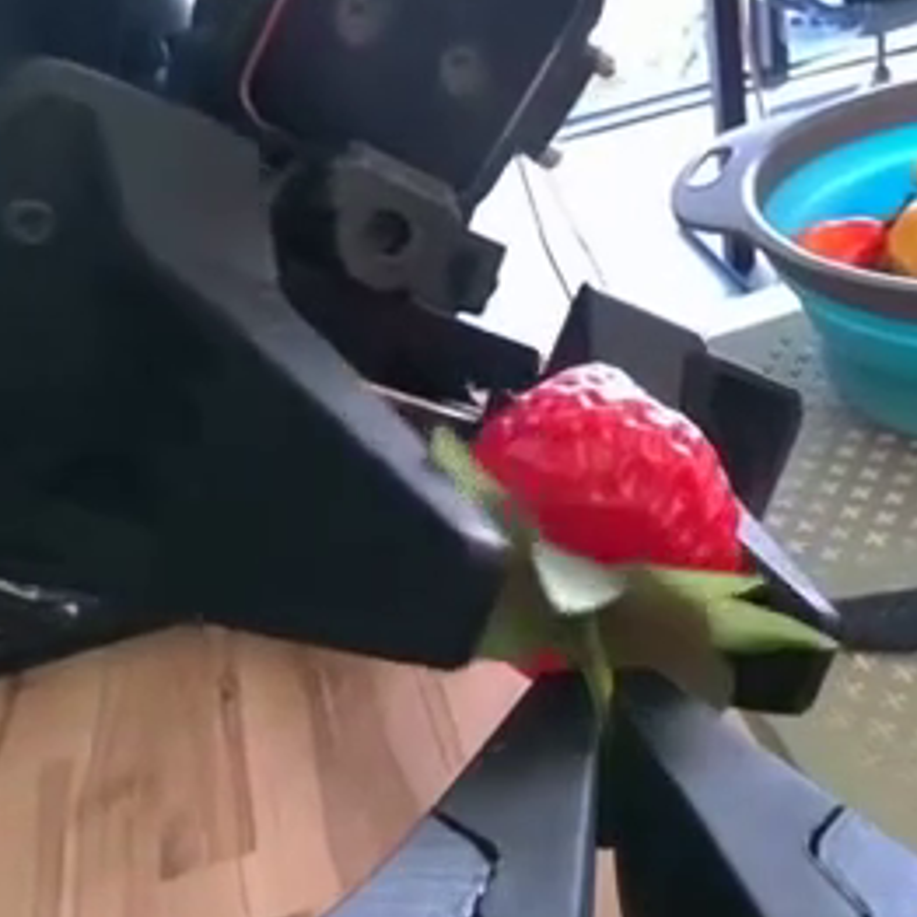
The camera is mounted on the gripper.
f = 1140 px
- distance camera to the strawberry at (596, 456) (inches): 5
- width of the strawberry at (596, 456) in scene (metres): 0.03
